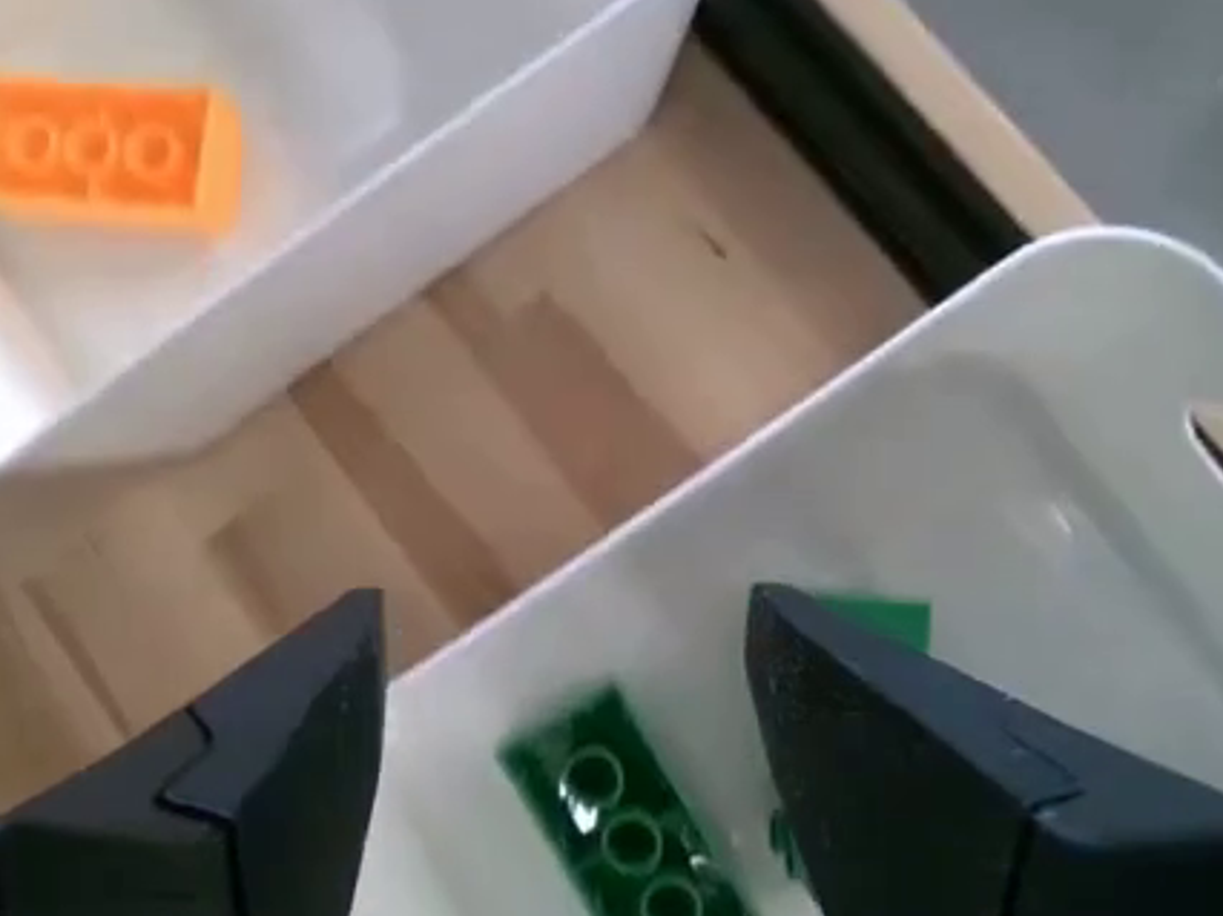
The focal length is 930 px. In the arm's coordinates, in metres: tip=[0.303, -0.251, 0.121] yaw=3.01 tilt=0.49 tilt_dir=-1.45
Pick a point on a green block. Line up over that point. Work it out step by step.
Green block: pixel (664, 905)
Spot straight below the gripper: (599, 593)
Offset right in the image ≈ 0.013 m
Offset up in the image ≈ -0.070 m
Image right, in the arm's axes = (cos(yaw), sin(yaw)) = (cos(3.01), sin(3.01)) = (-0.991, 0.131)
Image up, in the arm's axes = (-sin(yaw), cos(yaw)) = (-0.131, -0.991)
Move = offset right × image right + offset up × image up = 0.013 × (-0.991, 0.131) + (-0.070) × (-0.131, -0.991) = (-0.004, 0.071) m
Target = tip + move = (0.303, -0.251) + (-0.004, 0.071) = (0.299, -0.180) m
Distance to move = √((-0.004)² + 0.071²) = 0.071 m
Lined up to begin with (within 0.02 m)? 0.071 ≥ 0.02, so no
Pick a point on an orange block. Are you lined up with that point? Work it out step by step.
Orange block: pixel (90, 150)
Spot straight below the gripper: (599, 593)
Offset right in the image ≈ -0.126 m
Offset up in the image ≈ 0.110 m
Image right, in the arm's axes = (cos(yaw), sin(yaw)) = (cos(3.01), sin(3.01)) = (-0.991, 0.131)
Image up, in the arm's axes = (-sin(yaw), cos(yaw)) = (-0.131, -0.991)
Move = offset right × image right + offset up × image up = -0.126 × (-0.991, 0.131) + 0.110 × (-0.131, -0.991) = (0.110, -0.126) m
Target = tip + move = (0.303, -0.251) + (0.110, -0.126) = (0.413, -0.377) m
Distance to move = √(0.110² + (-0.126)²) = 0.167 m
Lined up (within 0.02 m)? 0.167 ≥ 0.02, so no
